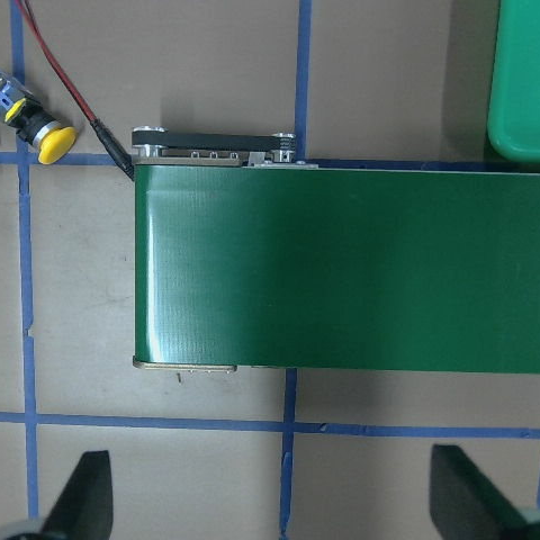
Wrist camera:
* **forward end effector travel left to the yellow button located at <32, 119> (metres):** 0.271
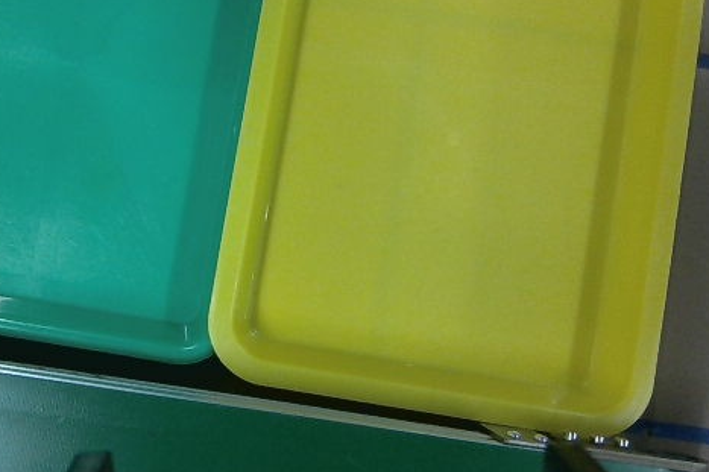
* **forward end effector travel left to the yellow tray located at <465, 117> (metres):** 0.294
